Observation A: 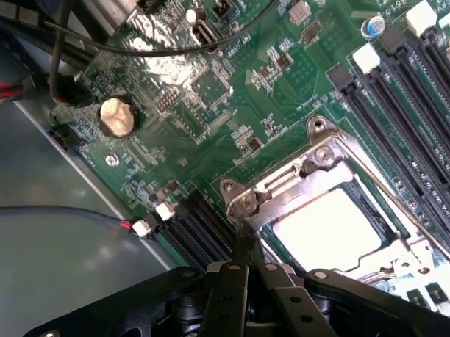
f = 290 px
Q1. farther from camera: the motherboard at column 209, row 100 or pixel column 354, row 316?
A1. From the camera's viewpoint, the farther of the motherboard at column 209, row 100 and pixel column 354, row 316 is the motherboard at column 209, row 100.

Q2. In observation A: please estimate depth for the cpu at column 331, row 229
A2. The photo places the cpu at column 331, row 229 at a depth of 146 millimeters.

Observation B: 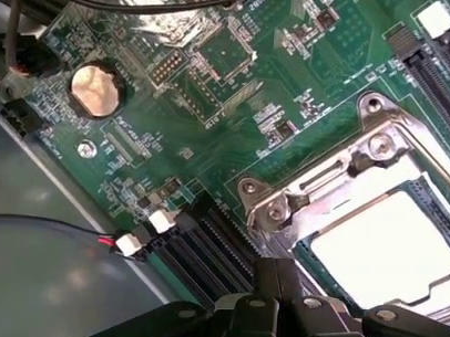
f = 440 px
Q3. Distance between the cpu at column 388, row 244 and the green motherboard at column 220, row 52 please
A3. The cpu at column 388, row 244 and the green motherboard at column 220, row 52 are 93 millimeters apart.

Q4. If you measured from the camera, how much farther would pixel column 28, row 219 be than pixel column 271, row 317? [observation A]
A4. Along the optical axis, pixel column 28, row 219 is offset behind pixel column 271, row 317 by 44 millimeters.

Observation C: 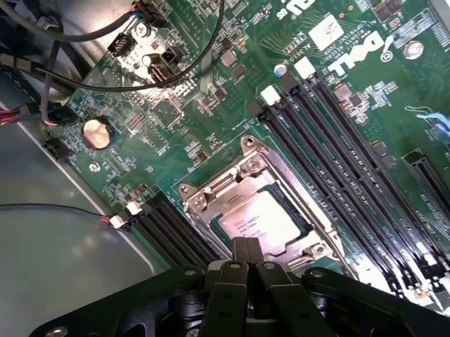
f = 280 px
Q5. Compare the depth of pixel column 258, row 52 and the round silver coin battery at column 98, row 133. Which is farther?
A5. Of pixel column 258, row 52 and the round silver coin battery at column 98, row 133, the one with the larger depth is the round silver coin battery at column 98, row 133.

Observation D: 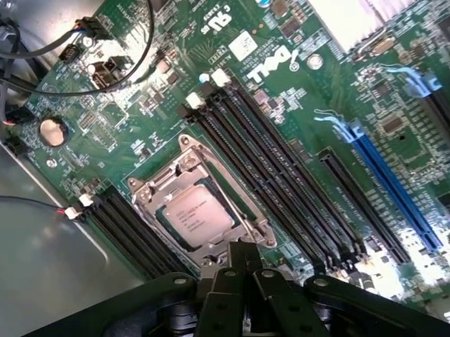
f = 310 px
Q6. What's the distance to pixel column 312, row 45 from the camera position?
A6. The estimated depth of pixel column 312, row 45 from the camera is 171 millimeters.

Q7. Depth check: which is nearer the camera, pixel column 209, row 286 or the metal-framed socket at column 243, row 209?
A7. Of pixel column 209, row 286 and the metal-framed socket at column 243, row 209, the lower depth value goes to pixel column 209, row 286.

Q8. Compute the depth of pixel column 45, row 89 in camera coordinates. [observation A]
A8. Along the camera's viewing axis, pixel column 45, row 89 is 132 millimeters out.

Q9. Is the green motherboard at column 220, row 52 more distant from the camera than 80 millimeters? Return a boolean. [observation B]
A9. true

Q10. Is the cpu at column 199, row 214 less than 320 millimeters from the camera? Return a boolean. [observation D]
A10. true

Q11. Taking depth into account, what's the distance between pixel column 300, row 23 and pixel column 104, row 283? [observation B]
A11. The straight-line distance between pixel column 300, row 23 and pixel column 104, row 283 is 128 millimeters.

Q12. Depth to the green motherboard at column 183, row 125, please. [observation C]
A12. Seen from the camera, the green motherboard at column 183, row 125 lies at a depth of 176 millimeters.

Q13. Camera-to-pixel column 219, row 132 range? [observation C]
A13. From the lens, pixel column 219, row 132 is about 172 millimeters away.

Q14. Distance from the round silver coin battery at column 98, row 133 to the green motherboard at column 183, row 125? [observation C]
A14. The straight-line distance between the green motherboard at column 183, row 125 and the round silver coin battery at column 98, row 133 is 60 millimeters.

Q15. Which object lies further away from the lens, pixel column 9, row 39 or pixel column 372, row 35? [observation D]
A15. As for pixel column 9, row 39 and pixel column 372, row 35, the farther away is pixel column 9, row 39.

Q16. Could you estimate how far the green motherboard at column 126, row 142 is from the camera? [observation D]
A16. The green motherboard at column 126, row 142 is at a depth of 219 millimeters.

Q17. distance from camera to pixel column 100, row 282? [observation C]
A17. The z-distance from the camera to pixel column 100, row 282 is 181 millimeters.

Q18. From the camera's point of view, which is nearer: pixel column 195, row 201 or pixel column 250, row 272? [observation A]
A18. In the comparison between pixel column 195, row 201 and pixel column 250, row 272, the closer to the camera is pixel column 250, row 272.

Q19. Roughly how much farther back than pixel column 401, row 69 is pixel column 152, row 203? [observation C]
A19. From the camera, pixel column 152, row 203 is more distant than pixel column 401, row 69 by 47 millimeters.

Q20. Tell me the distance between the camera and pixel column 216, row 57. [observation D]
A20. Pixel column 216, row 57 appears at a camera distance of 184 millimeters.

